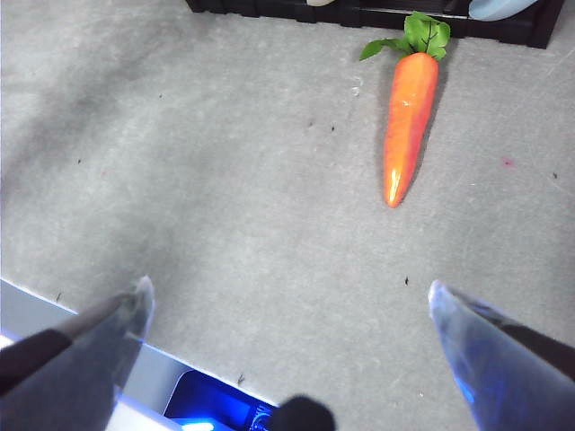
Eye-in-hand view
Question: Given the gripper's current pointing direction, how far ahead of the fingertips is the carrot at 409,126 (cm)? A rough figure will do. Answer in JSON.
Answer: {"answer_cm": 24}

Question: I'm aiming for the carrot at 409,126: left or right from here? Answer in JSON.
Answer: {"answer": "right"}

